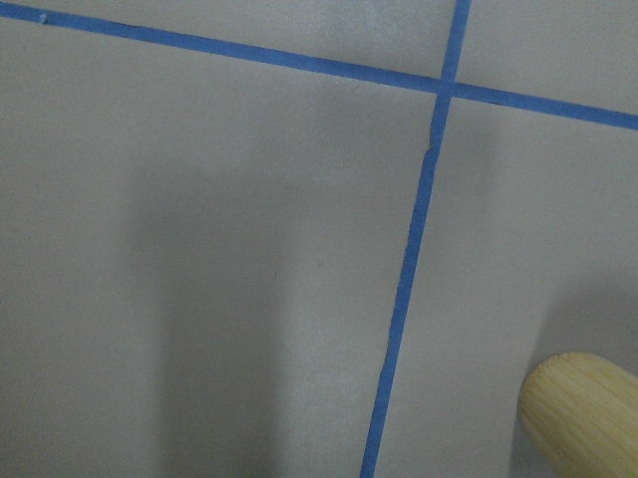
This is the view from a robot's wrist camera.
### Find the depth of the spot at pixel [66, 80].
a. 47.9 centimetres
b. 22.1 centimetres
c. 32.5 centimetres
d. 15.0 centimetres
c

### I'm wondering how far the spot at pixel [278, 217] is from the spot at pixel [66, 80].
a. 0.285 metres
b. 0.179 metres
b

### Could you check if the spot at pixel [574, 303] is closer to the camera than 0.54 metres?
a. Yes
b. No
a

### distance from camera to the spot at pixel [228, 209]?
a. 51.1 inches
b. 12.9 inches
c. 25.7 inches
b

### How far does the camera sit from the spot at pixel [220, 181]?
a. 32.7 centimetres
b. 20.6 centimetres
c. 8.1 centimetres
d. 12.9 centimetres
a

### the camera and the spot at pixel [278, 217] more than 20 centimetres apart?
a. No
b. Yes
b

